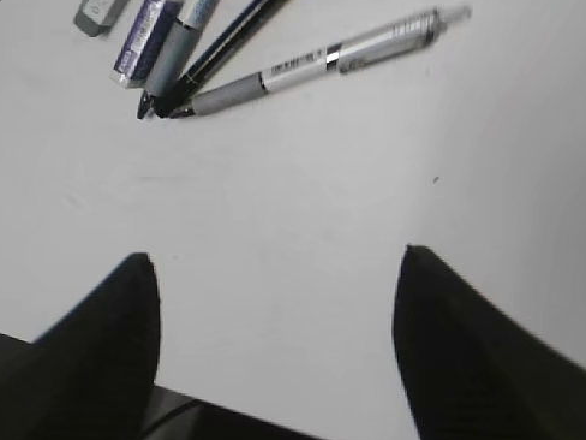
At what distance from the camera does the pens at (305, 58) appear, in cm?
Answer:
26.3 cm from the camera.
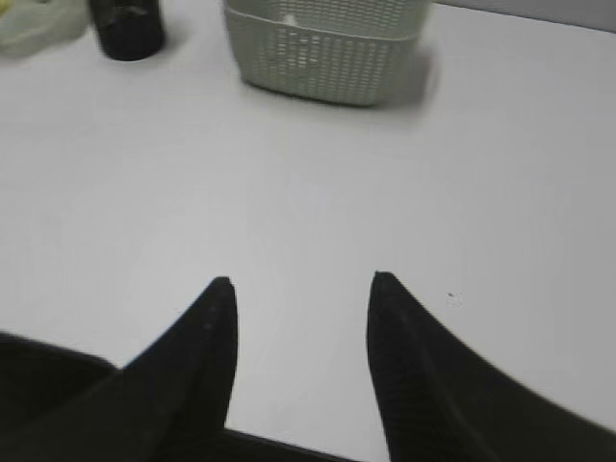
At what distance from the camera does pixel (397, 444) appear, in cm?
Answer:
9.5 cm from the camera.
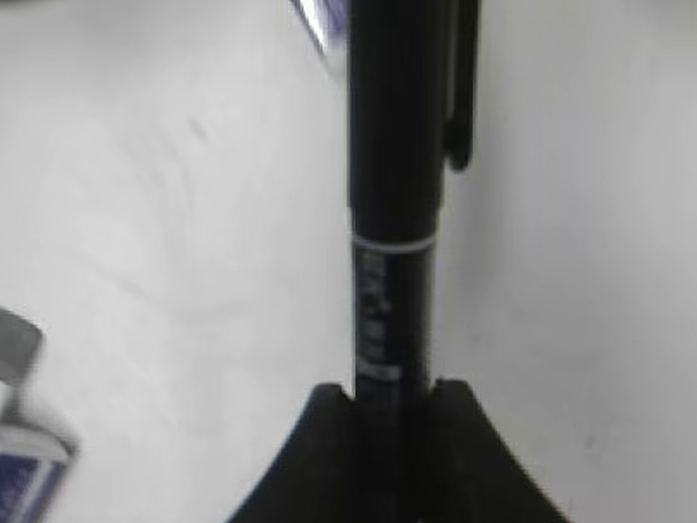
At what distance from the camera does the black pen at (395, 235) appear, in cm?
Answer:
9.6 cm from the camera.
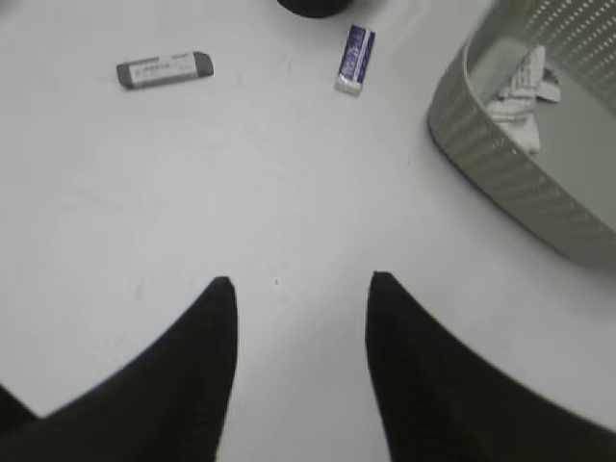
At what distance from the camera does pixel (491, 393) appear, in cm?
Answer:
7.0 cm from the camera.
